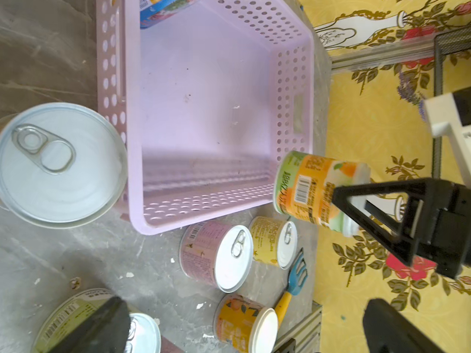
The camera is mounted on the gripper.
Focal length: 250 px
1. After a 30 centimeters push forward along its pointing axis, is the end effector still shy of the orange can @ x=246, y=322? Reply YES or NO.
NO
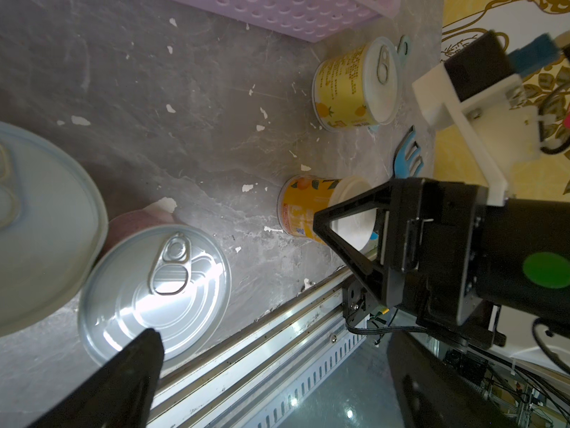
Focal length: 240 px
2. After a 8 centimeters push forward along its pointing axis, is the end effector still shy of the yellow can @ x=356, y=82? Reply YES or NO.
YES
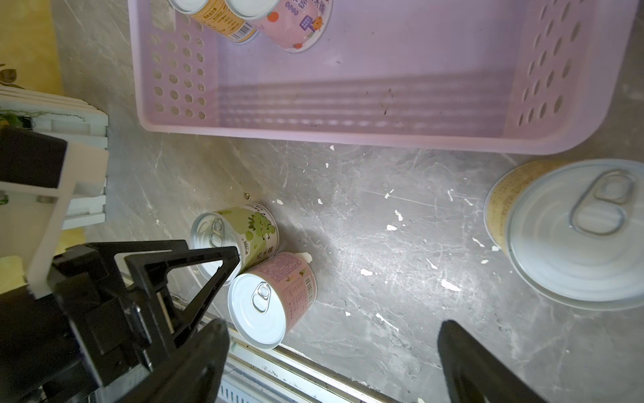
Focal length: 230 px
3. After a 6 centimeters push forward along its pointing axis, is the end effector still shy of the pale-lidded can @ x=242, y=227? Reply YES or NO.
YES
